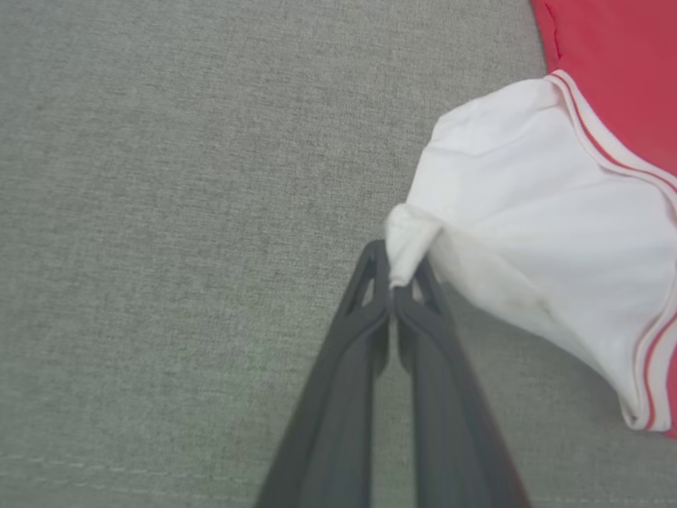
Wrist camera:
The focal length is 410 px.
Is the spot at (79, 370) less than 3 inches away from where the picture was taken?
No.
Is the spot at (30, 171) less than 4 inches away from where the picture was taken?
No.
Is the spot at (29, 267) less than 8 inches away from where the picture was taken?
Yes.
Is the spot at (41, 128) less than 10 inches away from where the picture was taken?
Yes.
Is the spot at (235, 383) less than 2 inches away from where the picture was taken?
No.
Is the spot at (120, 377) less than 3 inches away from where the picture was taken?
No.
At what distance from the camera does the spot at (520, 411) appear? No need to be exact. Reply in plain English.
About 6 inches from the camera.
